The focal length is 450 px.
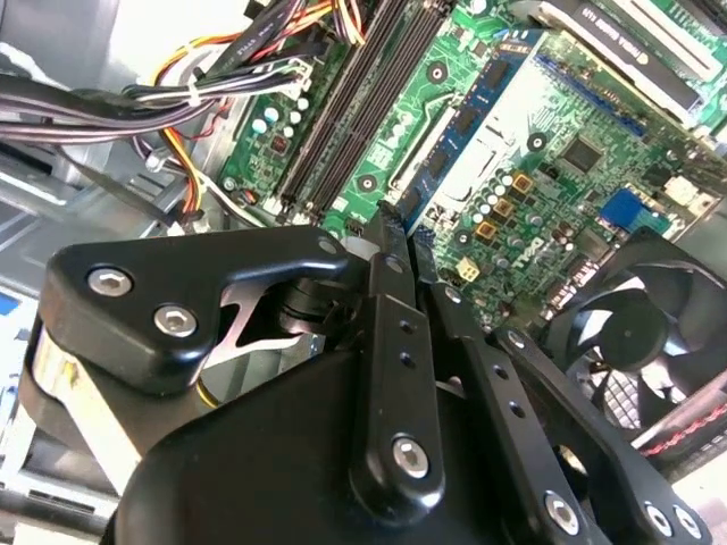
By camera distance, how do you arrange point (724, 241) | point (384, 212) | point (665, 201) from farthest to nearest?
point (665, 201) > point (724, 241) > point (384, 212)

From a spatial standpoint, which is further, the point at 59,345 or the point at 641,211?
the point at 641,211

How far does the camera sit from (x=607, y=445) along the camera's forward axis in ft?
0.297

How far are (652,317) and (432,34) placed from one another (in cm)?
18.2

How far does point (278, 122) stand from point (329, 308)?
0.587 feet

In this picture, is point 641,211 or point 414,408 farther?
point 641,211

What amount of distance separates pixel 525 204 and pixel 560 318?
76 mm

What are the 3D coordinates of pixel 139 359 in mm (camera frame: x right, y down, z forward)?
(-33, 13, 66)

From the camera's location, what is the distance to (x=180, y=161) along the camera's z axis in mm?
248

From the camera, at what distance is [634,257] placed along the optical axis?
0.796 feet

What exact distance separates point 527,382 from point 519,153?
0.200 metres

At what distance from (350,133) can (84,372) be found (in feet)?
0.712

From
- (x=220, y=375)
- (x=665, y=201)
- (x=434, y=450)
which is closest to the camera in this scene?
(x=434, y=450)

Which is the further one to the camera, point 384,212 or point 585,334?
point 585,334

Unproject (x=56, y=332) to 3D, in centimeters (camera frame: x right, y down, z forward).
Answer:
(-4.8, 1.0, 7.0)

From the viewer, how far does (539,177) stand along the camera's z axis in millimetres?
282

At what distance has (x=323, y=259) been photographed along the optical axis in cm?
10.8

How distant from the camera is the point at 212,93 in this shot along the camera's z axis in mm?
193

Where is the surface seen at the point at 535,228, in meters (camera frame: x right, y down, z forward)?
(0.116, -0.028, 0.299)

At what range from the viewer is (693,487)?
7.43 inches

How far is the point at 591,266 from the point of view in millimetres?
307

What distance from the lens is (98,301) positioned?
0.221ft

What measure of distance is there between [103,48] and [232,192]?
0.350 ft
